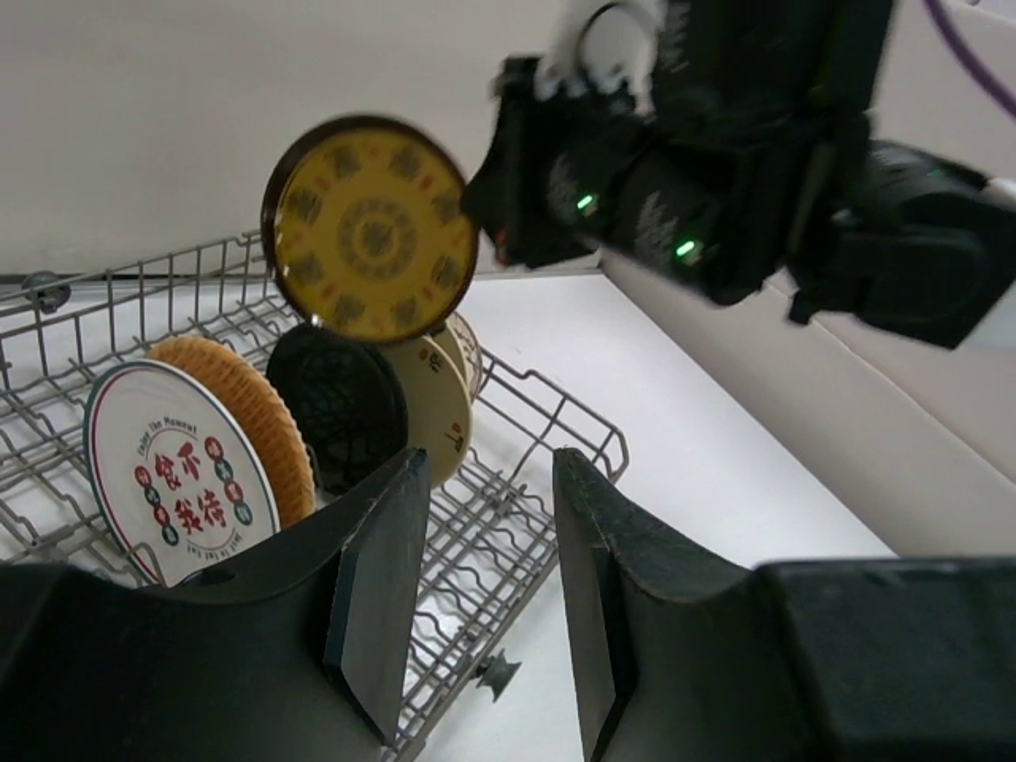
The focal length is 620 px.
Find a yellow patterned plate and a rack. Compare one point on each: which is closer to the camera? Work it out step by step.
Yellow patterned plate: pixel (369, 238), depth ≈ 41.4 cm
Rack: pixel (69, 329), depth ≈ 56.3 cm
Depths: 41.4 < 56.3
Closer: yellow patterned plate
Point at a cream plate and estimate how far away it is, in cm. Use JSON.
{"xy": [181, 488], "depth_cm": 39.6}
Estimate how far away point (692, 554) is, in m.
0.081
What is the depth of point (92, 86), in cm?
52.7
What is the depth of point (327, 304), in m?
0.422
